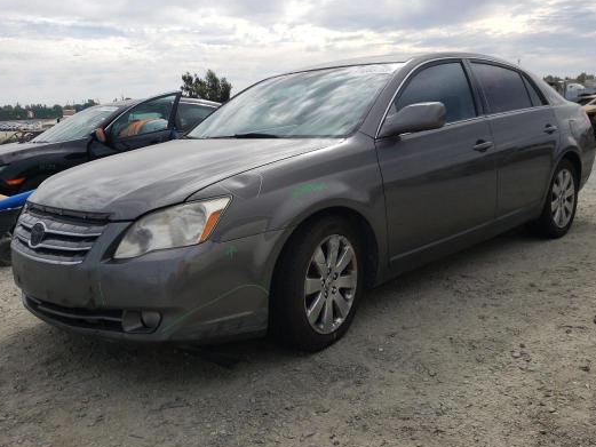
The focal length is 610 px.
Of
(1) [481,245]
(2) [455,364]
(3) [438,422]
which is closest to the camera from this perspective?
(3) [438,422]

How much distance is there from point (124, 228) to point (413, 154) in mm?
1850

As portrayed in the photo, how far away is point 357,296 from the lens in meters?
3.50

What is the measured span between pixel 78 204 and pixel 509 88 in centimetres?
352

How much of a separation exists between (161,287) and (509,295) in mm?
2417

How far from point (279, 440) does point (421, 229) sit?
1.80 m

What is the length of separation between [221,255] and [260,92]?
2129 millimetres

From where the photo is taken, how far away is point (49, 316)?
124 inches

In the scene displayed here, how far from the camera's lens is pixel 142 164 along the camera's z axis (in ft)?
11.3

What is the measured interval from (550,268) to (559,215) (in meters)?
0.98

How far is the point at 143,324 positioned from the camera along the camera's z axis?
2864 millimetres

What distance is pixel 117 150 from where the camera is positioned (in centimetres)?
719

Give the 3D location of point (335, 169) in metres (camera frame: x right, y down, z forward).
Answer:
(0.21, -0.29, 3.33)

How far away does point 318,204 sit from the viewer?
3.17 m

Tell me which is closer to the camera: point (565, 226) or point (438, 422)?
point (438, 422)

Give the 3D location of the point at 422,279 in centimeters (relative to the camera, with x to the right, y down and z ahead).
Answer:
(92, 42, 450)

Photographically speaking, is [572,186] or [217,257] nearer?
[217,257]

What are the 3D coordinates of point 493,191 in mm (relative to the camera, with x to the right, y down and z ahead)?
(1429, -234, 4417)

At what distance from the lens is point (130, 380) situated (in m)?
3.14

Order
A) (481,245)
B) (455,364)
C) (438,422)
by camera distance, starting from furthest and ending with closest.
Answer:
(481,245)
(455,364)
(438,422)

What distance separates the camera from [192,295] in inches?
110

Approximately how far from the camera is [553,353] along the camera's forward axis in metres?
3.15
